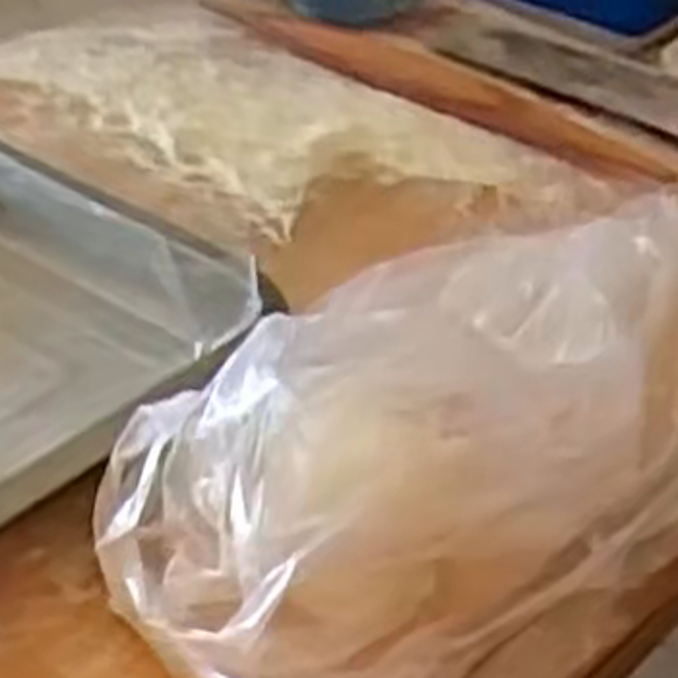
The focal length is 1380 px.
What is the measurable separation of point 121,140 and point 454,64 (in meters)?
0.22

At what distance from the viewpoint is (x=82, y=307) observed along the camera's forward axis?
608 mm

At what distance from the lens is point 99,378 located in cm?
56.7

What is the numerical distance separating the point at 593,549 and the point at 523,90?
1.279 feet

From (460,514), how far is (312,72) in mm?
456

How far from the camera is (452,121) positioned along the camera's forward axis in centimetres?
79.2

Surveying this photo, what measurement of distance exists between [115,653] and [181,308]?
0.597ft

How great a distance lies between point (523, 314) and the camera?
0.56 meters

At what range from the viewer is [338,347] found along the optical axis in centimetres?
48.2

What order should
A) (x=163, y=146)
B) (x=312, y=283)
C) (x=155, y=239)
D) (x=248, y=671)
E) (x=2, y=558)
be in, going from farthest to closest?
(x=163, y=146) → (x=312, y=283) → (x=155, y=239) → (x=2, y=558) → (x=248, y=671)

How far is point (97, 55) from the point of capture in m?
0.85

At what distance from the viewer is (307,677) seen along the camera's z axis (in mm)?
434

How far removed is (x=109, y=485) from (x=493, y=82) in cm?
44.3

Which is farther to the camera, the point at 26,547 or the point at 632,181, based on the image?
the point at 632,181

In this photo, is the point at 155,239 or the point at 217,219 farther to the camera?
the point at 217,219

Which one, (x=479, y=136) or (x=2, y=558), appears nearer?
(x=2, y=558)

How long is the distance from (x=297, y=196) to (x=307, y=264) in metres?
0.05

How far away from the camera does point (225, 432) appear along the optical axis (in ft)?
1.46

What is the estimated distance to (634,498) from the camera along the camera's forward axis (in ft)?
1.76

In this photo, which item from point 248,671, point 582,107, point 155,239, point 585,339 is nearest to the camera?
point 248,671

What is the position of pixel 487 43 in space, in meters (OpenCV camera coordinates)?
(0.095, -0.189, 0.903)

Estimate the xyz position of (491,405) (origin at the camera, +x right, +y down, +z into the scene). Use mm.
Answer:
(54, 24, 489)

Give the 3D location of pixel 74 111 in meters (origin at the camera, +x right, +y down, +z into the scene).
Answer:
(-0.148, -0.127, 0.777)
